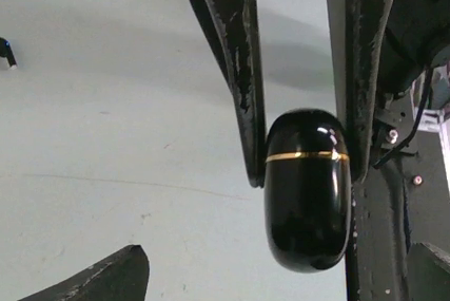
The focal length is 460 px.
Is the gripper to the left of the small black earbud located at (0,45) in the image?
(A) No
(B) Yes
A
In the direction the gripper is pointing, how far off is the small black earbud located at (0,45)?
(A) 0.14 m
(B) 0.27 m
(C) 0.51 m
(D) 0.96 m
B
